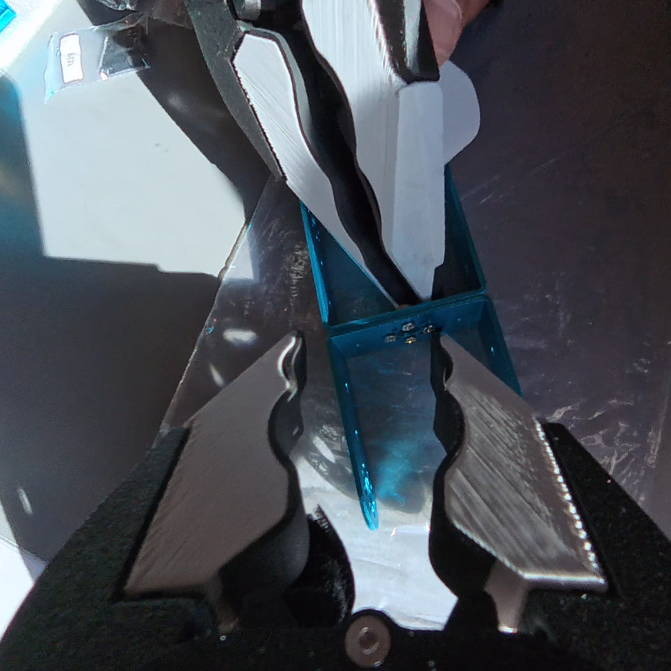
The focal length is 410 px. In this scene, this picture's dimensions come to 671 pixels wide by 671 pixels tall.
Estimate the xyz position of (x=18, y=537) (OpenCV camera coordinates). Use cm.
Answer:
(-12.2, 8.0, 16.5)

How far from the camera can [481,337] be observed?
0.491 feet

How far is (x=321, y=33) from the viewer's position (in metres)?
0.122

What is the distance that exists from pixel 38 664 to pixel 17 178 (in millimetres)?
245

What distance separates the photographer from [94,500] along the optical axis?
164 mm

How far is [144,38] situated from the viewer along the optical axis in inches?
9.70

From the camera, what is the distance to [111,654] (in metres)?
0.053

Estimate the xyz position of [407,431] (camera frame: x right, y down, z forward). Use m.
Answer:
(0.027, 0.036, 0.147)

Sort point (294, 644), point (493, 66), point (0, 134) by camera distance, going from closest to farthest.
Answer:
point (294, 644)
point (493, 66)
point (0, 134)

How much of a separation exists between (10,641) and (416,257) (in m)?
0.124

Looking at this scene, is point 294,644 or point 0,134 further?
point 0,134

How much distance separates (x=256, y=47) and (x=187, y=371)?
0.116m

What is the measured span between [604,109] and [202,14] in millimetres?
159

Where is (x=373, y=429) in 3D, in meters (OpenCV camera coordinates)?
(0.015, 0.036, 0.150)

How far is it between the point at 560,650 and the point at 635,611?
1.6cm

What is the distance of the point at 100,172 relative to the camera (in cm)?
22.2

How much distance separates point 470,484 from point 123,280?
0.179 meters

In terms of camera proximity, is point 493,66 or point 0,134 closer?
point 493,66

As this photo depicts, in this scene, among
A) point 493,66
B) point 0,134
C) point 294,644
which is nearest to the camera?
point 294,644

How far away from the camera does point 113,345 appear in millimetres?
187

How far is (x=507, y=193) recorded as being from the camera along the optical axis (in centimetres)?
17.1

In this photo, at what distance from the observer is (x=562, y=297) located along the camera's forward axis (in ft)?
0.499
